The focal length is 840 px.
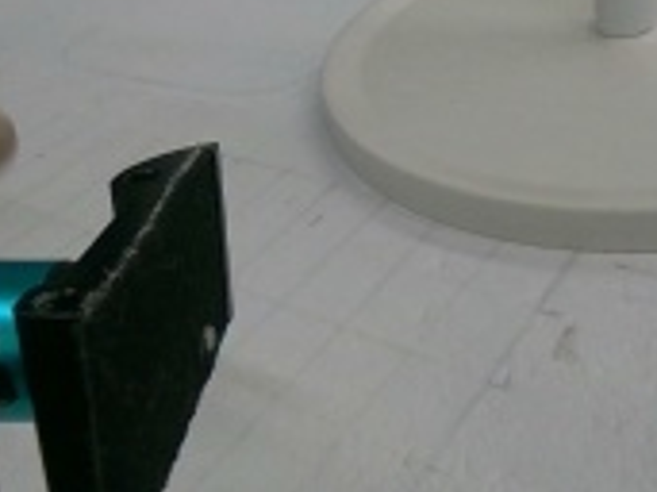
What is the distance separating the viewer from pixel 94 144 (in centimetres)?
30.2

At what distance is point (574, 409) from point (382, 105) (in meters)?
0.122

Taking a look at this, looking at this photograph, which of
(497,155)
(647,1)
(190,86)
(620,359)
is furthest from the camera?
(190,86)

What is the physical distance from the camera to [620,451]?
0.155 meters

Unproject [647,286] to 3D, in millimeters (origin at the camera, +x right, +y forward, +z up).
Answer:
(73, 186, -9)

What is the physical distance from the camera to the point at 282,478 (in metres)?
0.170

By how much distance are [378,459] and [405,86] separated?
134 mm

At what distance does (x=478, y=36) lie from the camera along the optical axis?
0.281 meters

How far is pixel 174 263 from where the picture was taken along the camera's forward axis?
0.289ft

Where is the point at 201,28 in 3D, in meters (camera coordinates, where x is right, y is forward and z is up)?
(-0.056, 0.373, 0.098)

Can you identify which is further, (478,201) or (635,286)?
(478,201)

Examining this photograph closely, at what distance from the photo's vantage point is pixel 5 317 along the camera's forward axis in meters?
0.076

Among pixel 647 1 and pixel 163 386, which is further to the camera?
pixel 647 1

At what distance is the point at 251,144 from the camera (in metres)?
0.278

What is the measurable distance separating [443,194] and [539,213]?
2.7cm

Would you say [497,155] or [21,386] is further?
[497,155]

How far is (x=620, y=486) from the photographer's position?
0.150m

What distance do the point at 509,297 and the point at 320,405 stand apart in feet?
0.164

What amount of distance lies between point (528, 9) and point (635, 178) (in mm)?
114

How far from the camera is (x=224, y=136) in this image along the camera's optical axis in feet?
0.940

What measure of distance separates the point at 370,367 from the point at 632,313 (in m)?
0.059

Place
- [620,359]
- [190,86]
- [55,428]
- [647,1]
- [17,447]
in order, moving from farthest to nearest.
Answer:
[190,86] → [647,1] → [17,447] → [620,359] → [55,428]

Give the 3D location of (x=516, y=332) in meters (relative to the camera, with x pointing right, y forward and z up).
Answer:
(0.042, 0.185, -0.019)
